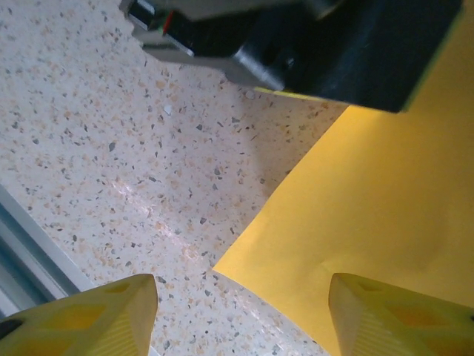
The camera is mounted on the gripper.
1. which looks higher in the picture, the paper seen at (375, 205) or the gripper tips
the paper seen at (375, 205)
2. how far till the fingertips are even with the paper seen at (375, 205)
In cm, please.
about 4.0 centimeters
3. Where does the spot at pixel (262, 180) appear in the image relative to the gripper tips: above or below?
above
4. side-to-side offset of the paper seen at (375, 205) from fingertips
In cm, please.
5.8 centimeters to the right
